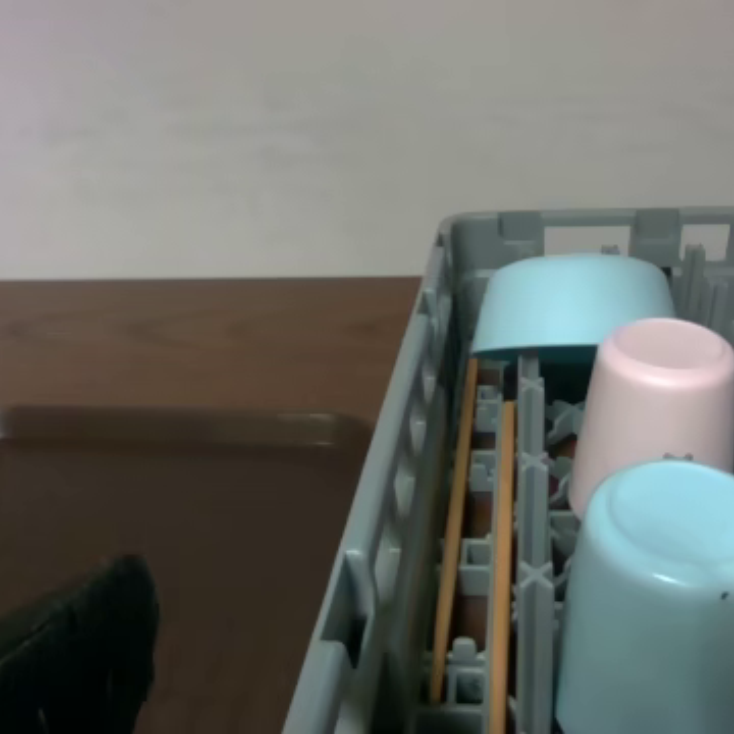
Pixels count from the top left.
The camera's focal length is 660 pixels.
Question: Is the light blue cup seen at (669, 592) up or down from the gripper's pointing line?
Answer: Down

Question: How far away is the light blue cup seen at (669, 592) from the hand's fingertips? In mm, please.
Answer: Roughly 100 millimeters

